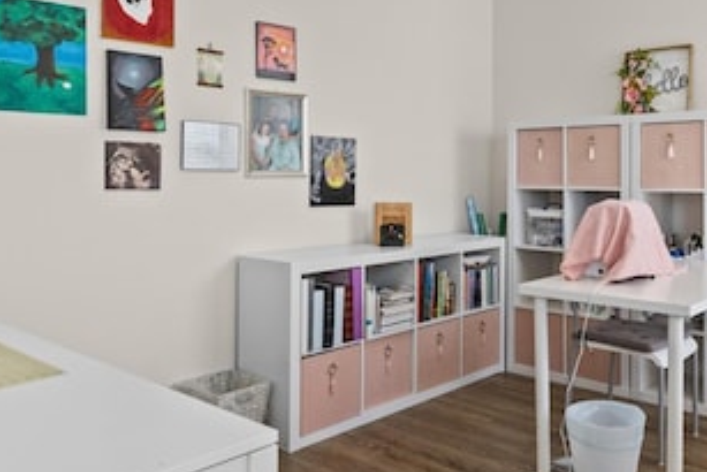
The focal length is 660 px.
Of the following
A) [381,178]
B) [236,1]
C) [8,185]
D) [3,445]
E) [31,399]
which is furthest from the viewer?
[381,178]

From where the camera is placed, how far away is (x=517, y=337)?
12.5 ft

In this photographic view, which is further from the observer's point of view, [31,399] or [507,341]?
[507,341]

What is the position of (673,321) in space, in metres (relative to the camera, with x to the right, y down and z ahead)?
(1.08, 0.29, 2.07)

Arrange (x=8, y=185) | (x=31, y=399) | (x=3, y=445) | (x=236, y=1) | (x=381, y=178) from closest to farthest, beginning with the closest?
(x=3, y=445)
(x=31, y=399)
(x=8, y=185)
(x=236, y=1)
(x=381, y=178)

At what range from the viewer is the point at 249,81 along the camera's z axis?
3.14 meters

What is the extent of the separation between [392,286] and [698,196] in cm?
169

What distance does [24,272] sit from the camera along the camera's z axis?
8.70 ft

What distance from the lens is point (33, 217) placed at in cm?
265

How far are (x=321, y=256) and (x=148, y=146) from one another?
2.75 feet

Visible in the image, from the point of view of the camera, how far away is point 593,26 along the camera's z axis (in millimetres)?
3636

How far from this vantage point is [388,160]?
3712 mm

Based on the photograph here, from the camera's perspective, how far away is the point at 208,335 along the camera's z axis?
3114 millimetres

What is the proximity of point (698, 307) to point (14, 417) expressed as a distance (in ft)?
5.90

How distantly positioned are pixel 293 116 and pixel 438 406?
1603mm

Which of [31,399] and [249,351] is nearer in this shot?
[31,399]

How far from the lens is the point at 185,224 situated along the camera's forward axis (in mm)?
3007

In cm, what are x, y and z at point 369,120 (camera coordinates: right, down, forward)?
(11, -63, 360)

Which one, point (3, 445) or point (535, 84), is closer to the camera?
point (3, 445)

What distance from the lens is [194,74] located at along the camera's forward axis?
2.98 m

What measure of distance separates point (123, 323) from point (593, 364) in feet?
7.39

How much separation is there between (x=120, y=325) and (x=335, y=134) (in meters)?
1.31

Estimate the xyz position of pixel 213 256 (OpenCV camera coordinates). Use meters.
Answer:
(-0.57, 0.08, 3.10)
